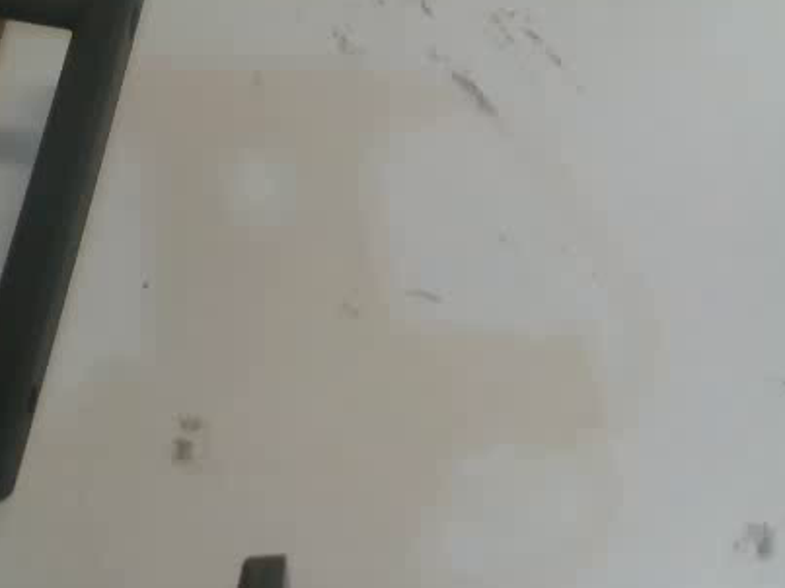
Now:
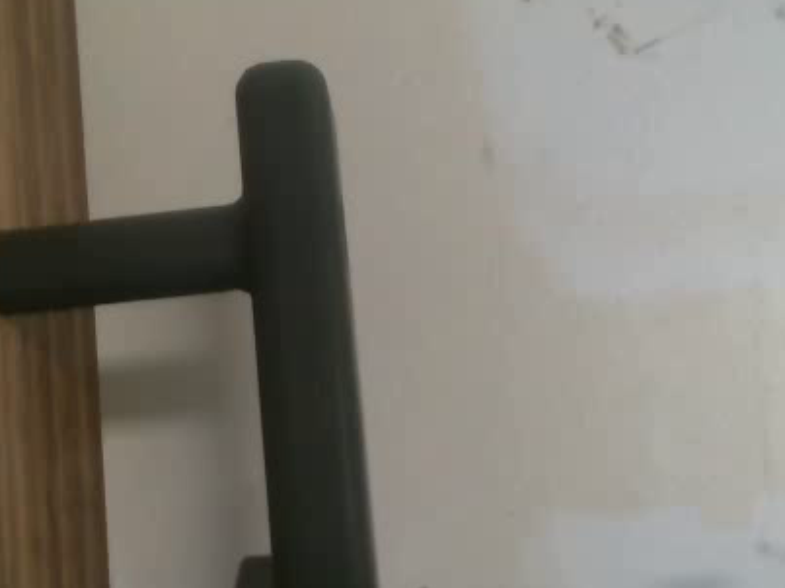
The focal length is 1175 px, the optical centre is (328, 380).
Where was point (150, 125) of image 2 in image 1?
hidden
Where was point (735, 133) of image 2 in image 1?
[391, 104]
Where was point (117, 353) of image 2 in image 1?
[7, 123]
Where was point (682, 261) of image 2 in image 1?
[343, 157]
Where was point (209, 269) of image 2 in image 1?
[72, 13]
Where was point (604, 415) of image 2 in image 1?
[277, 221]
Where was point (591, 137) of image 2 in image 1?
[314, 86]
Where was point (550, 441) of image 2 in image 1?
[242, 226]
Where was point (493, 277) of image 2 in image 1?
[238, 139]
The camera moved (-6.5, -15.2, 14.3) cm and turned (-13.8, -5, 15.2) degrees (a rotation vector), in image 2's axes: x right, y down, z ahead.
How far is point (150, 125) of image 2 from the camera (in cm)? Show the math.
Match in image 1: hidden, so can't triangulate
Depth ≈ 25.7 cm
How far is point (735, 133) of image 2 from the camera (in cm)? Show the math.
Match in image 1: (391, 104)
Lens distortion: small
Corrected for the turn = (391, 104) rotated by (13.8, 5, -15.2) degrees = (382, -241)
Shift in y = -241 − 133 = -374 px
Pixels from centre = -241 − 380 = -621 px
Depth = (focal length × move down − pixels from centre × move ahead) ÷ shift = (1175 × (-15.2) − (-621) × 14.3) ÷ (-374) = (-17860 − (-8880.3)) ÷ (-374) = -8979.7 ÷ (-374) = 24.0 cm
